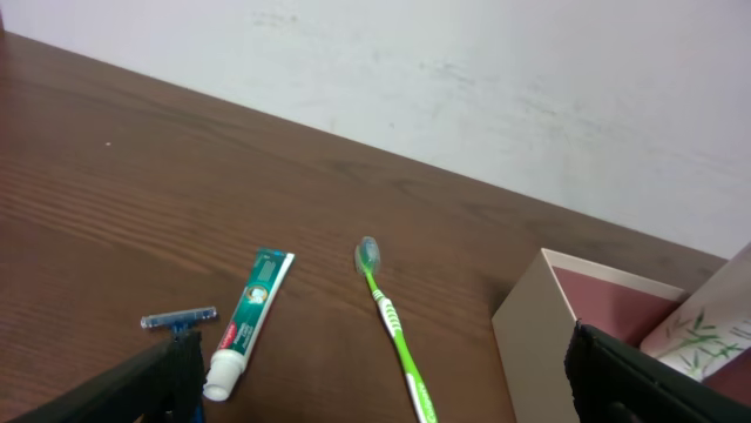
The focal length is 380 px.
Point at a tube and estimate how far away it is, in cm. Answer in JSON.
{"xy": [238, 348], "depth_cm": 24.3}
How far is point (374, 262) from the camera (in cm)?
36.1
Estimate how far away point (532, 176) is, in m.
0.631
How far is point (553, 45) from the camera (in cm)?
52.3
